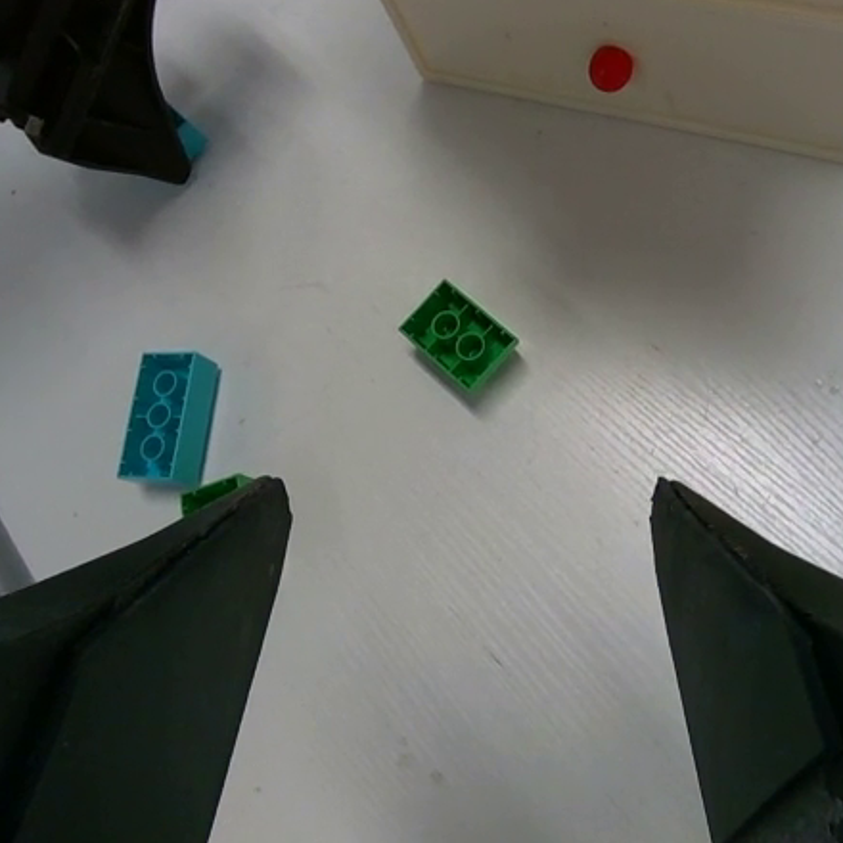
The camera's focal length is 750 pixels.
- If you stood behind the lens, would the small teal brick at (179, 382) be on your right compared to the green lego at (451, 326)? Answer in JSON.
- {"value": "no"}
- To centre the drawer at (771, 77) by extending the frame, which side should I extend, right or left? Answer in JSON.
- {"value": "right"}
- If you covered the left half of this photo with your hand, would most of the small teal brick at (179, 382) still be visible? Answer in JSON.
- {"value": "no"}
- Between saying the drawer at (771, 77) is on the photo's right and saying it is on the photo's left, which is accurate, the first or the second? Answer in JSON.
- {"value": "the first"}
